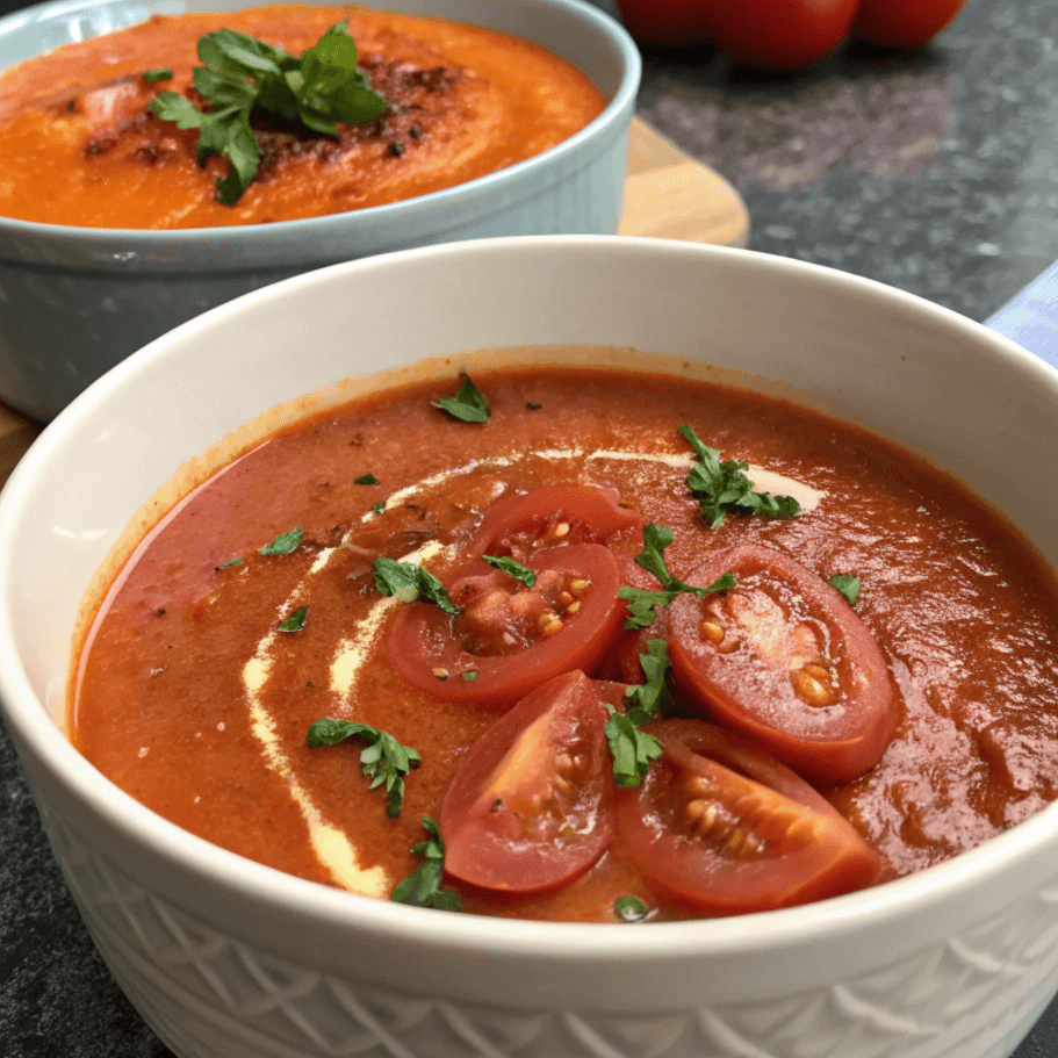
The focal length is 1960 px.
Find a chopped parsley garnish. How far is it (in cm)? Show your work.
Position in the image: (268, 91)
Edges: (159, 117), (366, 74)
Apparent size = sqrt((366 - 159)^2 + (117 - 74)^2) = 211 px
Actual size ≈ 3.9 cm
Depth = focal length * actual size / apparent size = 1960 * 3.9 / 211 = 36.2 cm
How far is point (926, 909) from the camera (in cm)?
20.0
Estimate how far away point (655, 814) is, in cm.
23.1
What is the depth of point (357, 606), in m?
0.269
